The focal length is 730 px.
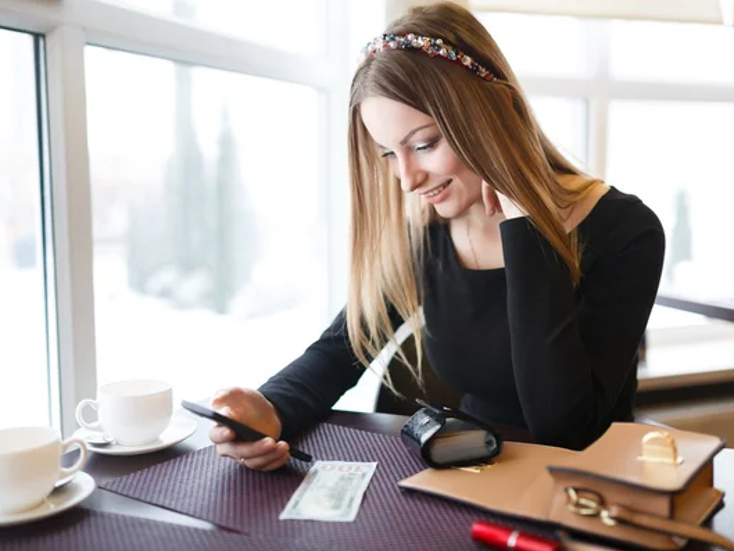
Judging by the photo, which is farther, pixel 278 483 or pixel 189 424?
pixel 189 424

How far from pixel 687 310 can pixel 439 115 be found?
1.12 meters

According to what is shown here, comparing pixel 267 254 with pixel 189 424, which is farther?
pixel 267 254

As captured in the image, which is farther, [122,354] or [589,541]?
[122,354]

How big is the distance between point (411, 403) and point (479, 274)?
0.33 m

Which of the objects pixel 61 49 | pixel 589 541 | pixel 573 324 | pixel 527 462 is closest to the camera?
pixel 589 541

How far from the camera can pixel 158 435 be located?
3.09 feet

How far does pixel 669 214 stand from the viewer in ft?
8.01

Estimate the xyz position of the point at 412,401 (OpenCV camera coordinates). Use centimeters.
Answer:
(9, 25, 142)

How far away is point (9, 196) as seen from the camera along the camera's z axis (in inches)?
46.9

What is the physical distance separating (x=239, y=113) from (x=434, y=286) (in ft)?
2.53

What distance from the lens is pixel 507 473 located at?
0.78 metres

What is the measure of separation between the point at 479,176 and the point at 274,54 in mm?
817

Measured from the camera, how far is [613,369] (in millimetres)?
1031

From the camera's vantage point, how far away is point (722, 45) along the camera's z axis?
2399 mm

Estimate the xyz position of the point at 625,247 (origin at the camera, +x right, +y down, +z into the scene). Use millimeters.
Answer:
(389, -42, 1090)

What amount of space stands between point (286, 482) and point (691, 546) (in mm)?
419

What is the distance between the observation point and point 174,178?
1603mm

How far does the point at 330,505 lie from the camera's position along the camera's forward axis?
742 millimetres

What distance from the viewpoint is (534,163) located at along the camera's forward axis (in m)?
1.12

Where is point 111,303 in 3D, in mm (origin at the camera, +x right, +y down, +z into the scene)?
(-495, 54, 1414)

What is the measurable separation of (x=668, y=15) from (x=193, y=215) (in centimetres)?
144

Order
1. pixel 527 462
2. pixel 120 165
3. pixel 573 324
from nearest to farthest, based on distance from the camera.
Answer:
pixel 527 462 < pixel 573 324 < pixel 120 165
